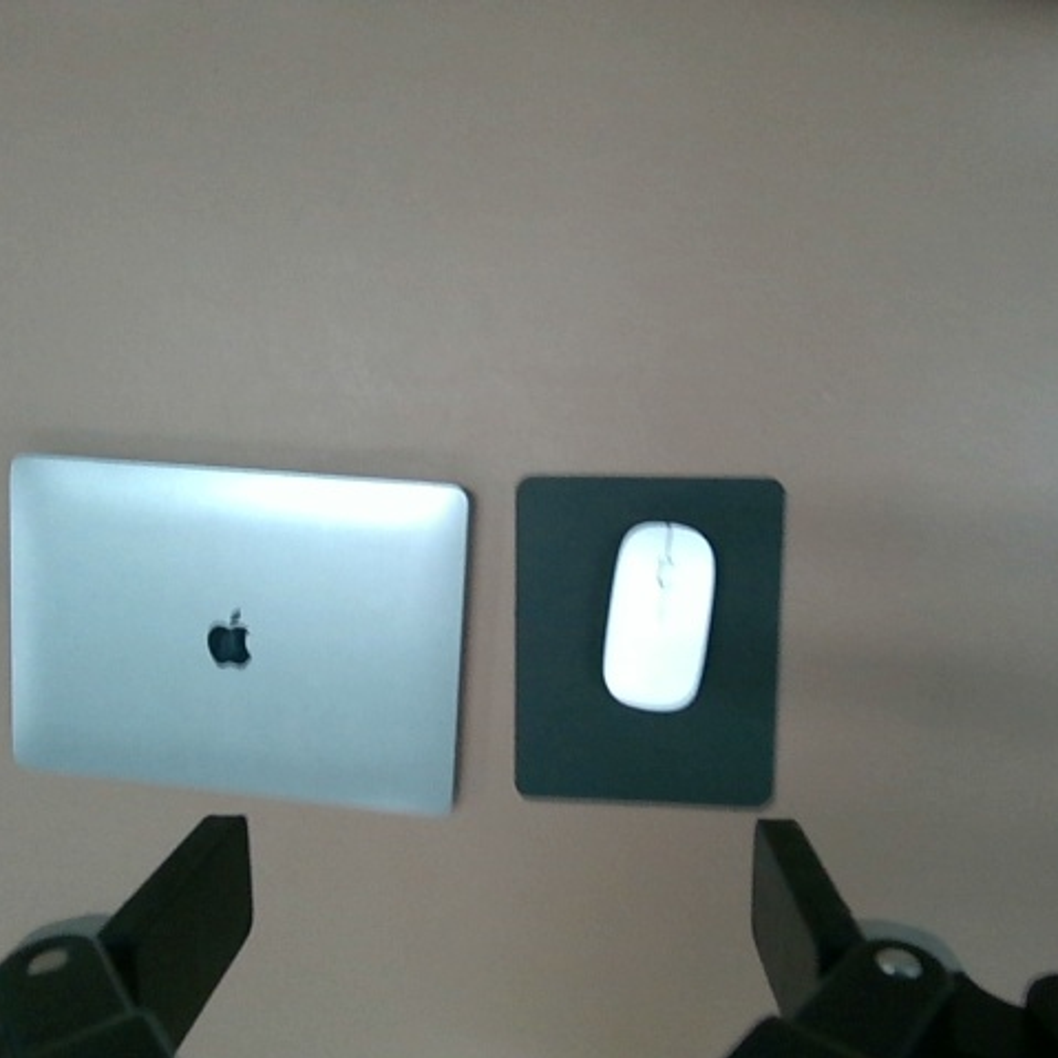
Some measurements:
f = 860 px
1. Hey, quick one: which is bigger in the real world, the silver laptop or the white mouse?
The silver laptop
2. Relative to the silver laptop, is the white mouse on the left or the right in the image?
Right
